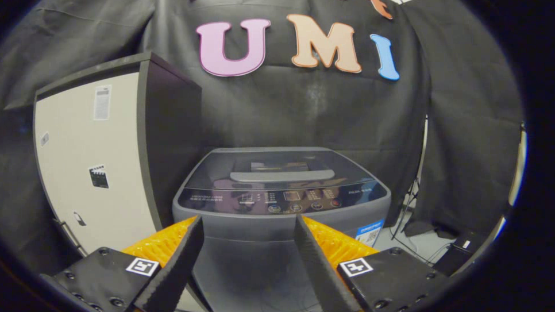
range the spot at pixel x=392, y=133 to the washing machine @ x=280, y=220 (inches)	28.3
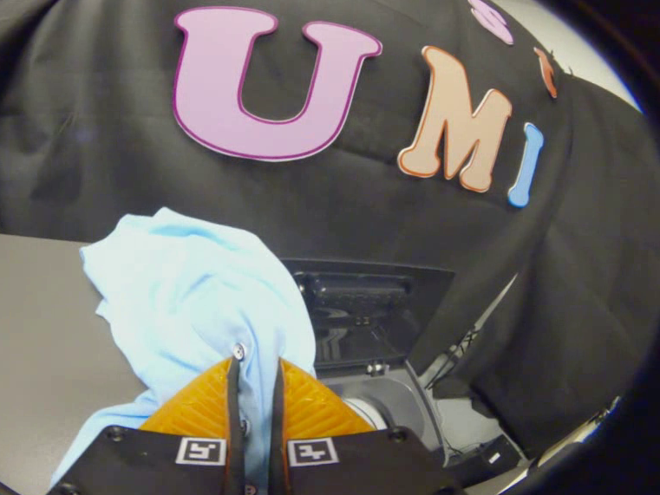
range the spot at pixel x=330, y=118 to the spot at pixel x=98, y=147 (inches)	15.0
